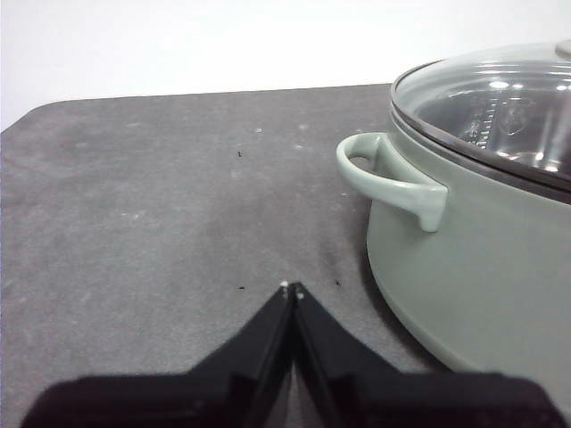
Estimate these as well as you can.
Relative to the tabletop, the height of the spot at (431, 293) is 5.5 centimeters.
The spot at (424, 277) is 6.1 centimeters above the tabletop.
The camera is 20.9 centimeters above the tabletop.
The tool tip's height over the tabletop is 11.3 centimeters.
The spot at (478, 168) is 12.9 centimeters above the tabletop.
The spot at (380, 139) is 11.3 centimeters above the tabletop.
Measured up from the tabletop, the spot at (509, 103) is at 10.3 centimeters.
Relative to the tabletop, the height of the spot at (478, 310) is 6.4 centimeters.
